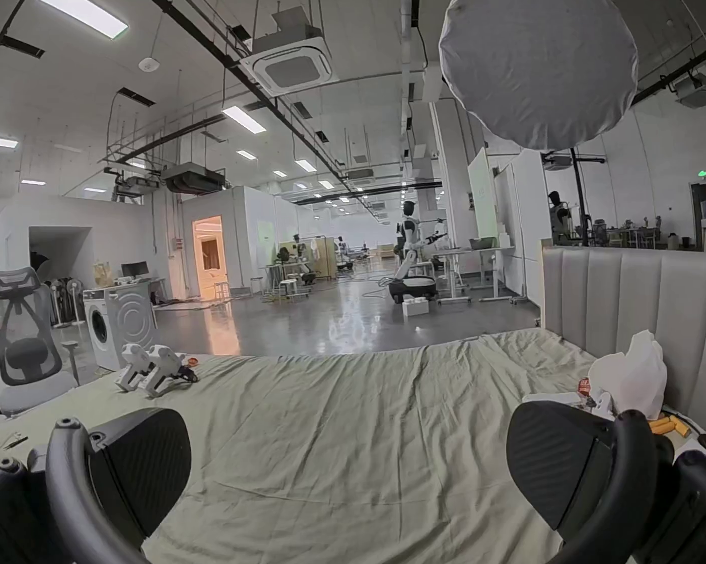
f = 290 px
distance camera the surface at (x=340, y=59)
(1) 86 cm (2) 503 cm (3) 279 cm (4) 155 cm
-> 2
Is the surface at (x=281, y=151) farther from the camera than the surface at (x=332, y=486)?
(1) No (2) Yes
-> 2
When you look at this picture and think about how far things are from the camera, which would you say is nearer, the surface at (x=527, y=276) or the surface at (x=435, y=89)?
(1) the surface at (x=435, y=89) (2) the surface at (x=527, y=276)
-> 2
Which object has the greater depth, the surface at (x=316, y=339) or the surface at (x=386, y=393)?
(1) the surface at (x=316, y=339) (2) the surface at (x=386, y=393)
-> 1
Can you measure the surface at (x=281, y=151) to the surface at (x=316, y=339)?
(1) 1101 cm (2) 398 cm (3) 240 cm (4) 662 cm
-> 4
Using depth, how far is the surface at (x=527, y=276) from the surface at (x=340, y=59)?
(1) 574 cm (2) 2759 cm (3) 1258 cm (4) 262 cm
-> 1
